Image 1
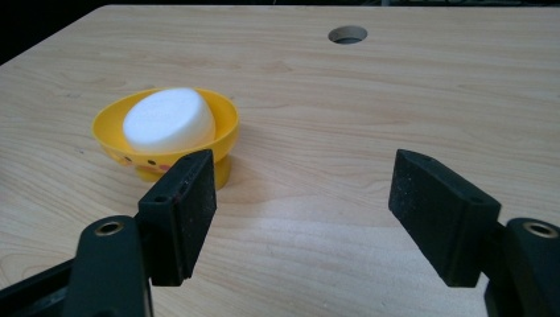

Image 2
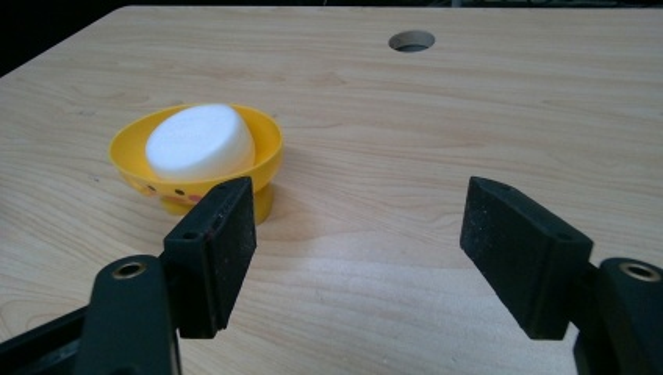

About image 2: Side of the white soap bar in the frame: left.
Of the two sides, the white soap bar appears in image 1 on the left.
